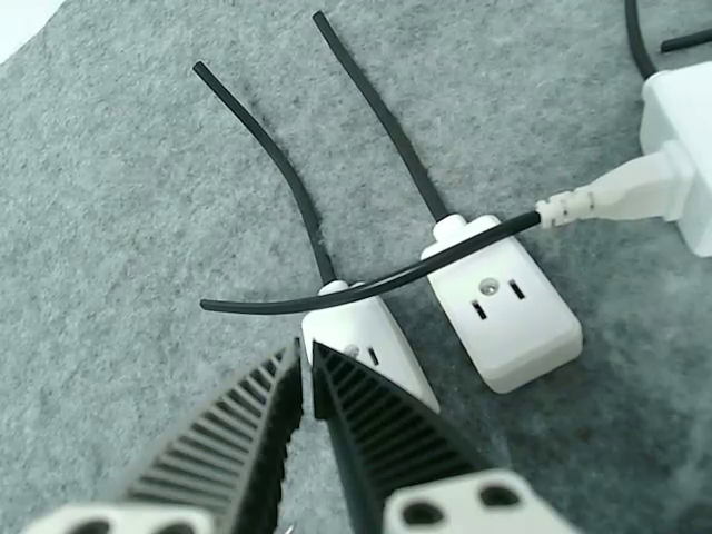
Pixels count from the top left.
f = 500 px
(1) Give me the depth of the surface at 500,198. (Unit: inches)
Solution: 7.0 in.
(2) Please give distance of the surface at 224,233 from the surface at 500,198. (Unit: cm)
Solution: 12.0 cm.
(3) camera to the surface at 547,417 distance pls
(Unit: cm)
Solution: 14.7 cm.
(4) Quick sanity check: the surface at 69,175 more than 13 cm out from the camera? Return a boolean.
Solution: True
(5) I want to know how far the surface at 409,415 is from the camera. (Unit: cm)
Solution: 9.4 cm.
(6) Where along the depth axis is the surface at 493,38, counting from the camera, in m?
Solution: 0.204 m.
